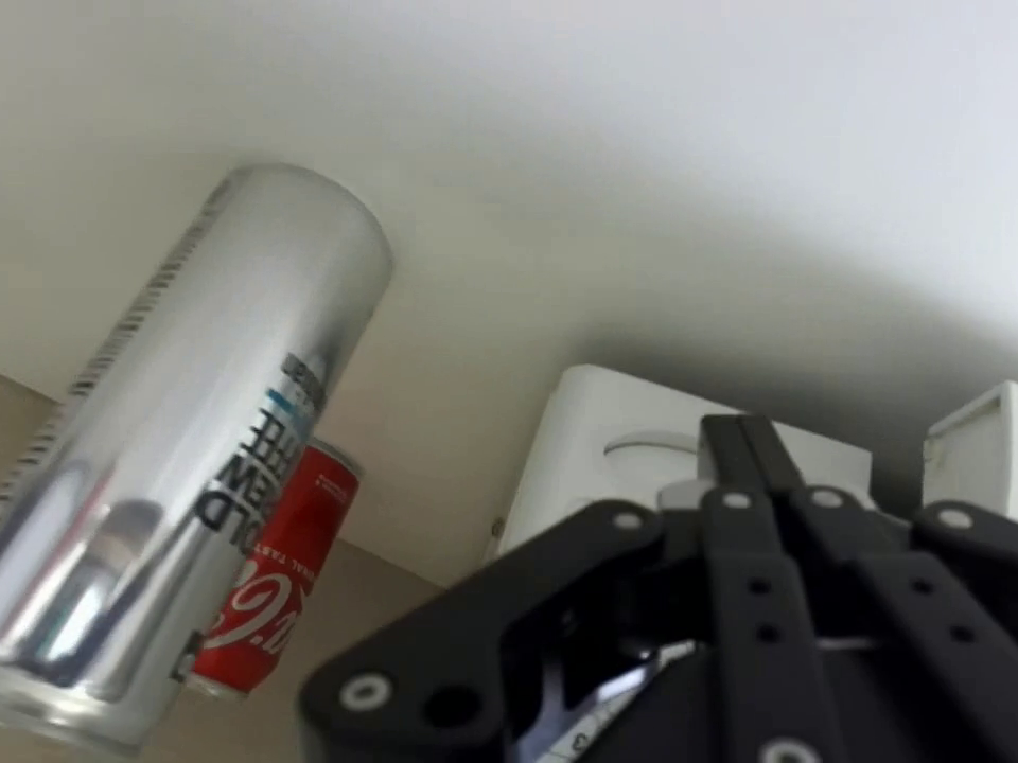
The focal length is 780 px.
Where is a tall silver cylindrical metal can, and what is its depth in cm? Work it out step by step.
Pixel: (177, 451)
Edge pixels: (65, 399), (261, 526)
Span in pixels = sqrt((261 - 65)^2 + (526 - 399)^2) = 234 px
True span: about 5.3 cm
Depth = focal length * true span / span in pixels = 780 * 5.3 / 234 = 17.7 cm
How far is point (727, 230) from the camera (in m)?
0.202
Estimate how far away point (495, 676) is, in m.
0.088
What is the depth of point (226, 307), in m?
0.199
